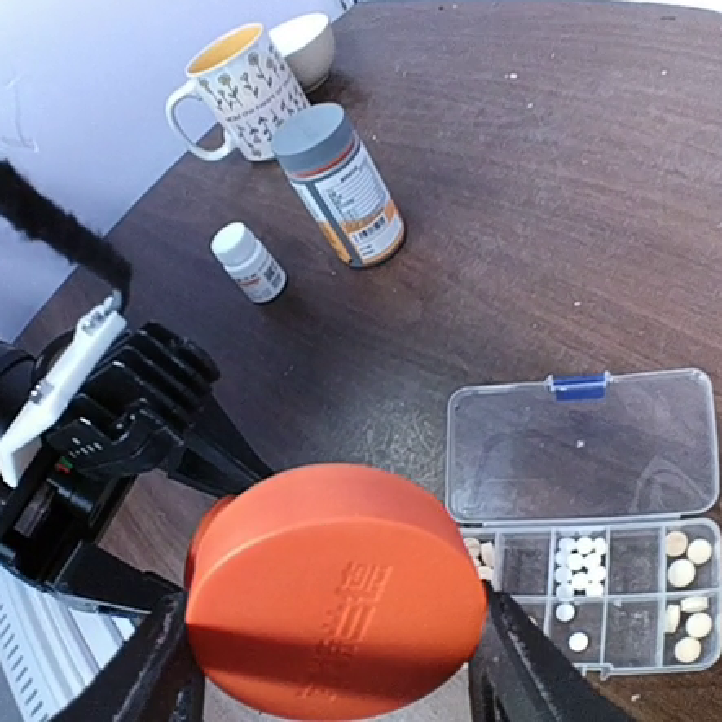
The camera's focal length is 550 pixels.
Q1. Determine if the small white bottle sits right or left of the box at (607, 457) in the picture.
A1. left

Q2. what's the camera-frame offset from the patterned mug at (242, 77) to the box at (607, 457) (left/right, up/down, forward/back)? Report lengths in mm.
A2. 212 mm to the right; 288 mm down; 222 mm back

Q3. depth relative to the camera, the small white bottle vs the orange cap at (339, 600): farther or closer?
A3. farther

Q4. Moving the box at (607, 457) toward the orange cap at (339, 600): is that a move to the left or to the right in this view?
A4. left

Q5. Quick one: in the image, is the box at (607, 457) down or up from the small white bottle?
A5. down

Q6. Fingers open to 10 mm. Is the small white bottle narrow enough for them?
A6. no

